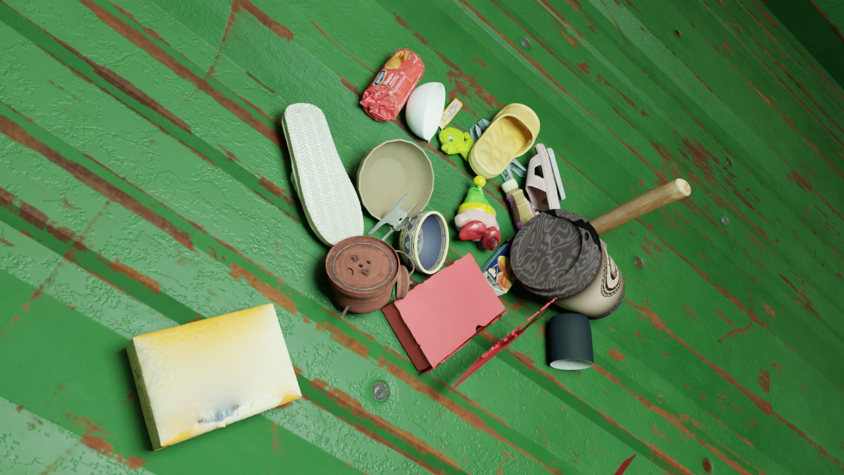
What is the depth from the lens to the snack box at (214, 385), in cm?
82.5
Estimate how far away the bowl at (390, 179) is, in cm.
110.2
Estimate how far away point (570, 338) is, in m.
1.173
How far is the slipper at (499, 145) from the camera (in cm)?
129.2
